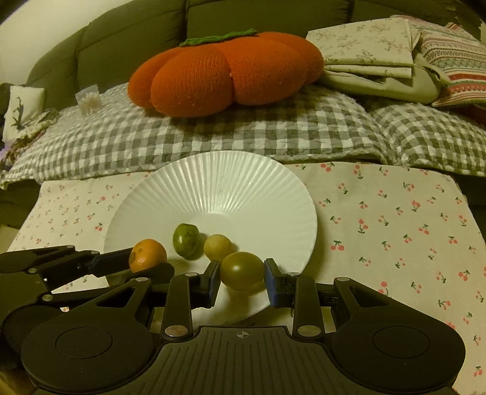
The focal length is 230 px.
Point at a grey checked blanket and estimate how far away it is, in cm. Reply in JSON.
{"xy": [321, 124], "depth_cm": 30.3}
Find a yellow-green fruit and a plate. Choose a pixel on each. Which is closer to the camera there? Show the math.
Yellow-green fruit: pixel (242, 270), depth ≈ 13.1 cm
Plate: pixel (243, 196), depth ≈ 25.4 cm
Comparison: 13.1 < 25.4
Closer to the camera: yellow-green fruit
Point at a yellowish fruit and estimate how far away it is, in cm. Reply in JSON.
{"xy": [147, 252], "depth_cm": 17.1}
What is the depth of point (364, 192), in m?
0.253
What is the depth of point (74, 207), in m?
0.316
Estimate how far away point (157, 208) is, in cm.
25.2
